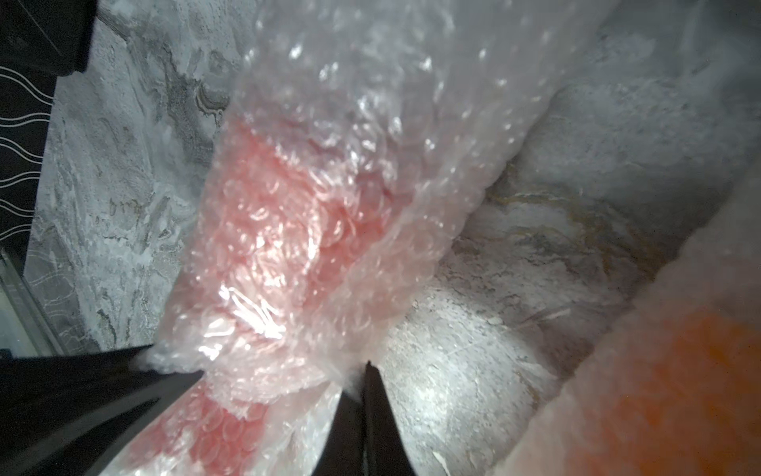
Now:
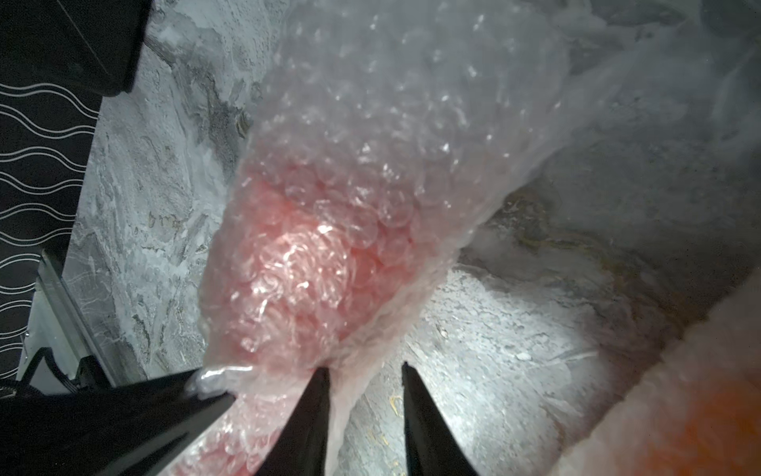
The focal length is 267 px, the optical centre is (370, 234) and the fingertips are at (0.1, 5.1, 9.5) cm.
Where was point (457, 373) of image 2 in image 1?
[429, 344]
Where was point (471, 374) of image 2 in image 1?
[443, 344]
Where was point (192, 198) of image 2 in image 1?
[152, 180]
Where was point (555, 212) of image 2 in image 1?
[523, 164]
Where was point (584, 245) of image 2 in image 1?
[554, 198]
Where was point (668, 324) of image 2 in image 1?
[640, 274]
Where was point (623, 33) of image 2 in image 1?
out of view
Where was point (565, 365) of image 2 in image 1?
[537, 327]
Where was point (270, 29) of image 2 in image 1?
out of view
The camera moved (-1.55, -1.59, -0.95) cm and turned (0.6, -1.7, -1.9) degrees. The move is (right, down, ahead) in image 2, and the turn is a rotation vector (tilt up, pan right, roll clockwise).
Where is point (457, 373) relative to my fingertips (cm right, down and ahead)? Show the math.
Same point in image 1: (429, 344)
Lens distortion: small
Without the rotation = (429, 344) rotated by (-0.6, 1.7, 1.9) degrees = (434, 350)
Parallax in x = 434 - 457 = -23 px
Pixels from centre = 434 - 370 = 64 px
Depth = (focal length · move right - pixels from centre · move ahead) / parallax = (267 · (-1.55) - 64 · (-0.95)) / (-23) = (-413.85 - (-60.8)) / (-23) = -353.05 / (-23) = 15.3 cm
Right of the camera ≈ 5.0 cm
Down from the camera ≈ 7.5 cm
From the fingertips = (right, down, depth) - fingertips = (5.0, 7.5, 15.3) - (0.1, 5.1, 9.5) = (4.9, 2.4, 5.8) cm
Between the fingers? no
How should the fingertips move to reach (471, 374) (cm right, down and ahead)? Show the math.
Same point in image 1: (443, 344)
Lens distortion: small
Without the rotation = (443, 344) rotated by (-0.6, 1.7, 1.9) degrees = (448, 351)
Parallax in x = 448 - 471 = -23 px
Pixels from centre = 448 - 370 = 78 px
Depth = (focal length · move right - pixels from centre · move ahead) / parallax = (267 · (-1.55) - 78 · (-0.95)) / (-23) = (-413.85 - (-74.1)) / (-23) = -339.75 / (-23) = 14.8 cm
Right of the camera ≈ 5.6 cm
Down from the camera ≈ 7.3 cm
From the fingertips = (right, down, depth) - fingertips = (5.6, 7.3, 14.8) - (0.1, 5.1, 9.5) = (5.5, 2.2, 5.3) cm
Between the fingers? no
